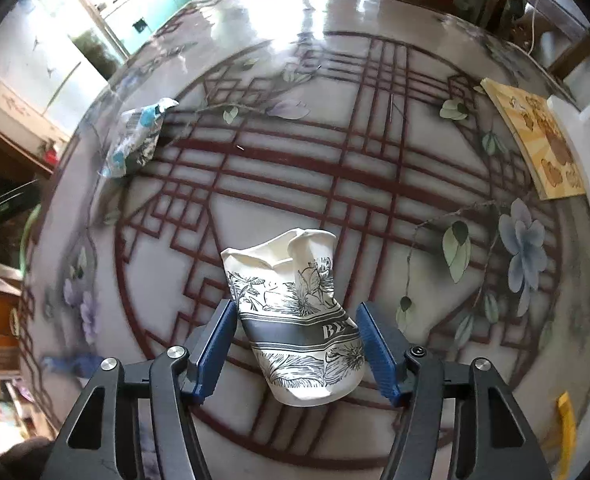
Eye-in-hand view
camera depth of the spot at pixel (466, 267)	0.137 meters
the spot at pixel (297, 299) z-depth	0.104 meters
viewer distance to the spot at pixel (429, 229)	0.147 meters
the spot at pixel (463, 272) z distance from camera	0.137 meters
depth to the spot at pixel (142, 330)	0.154 meters
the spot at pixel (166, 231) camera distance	0.170 meters
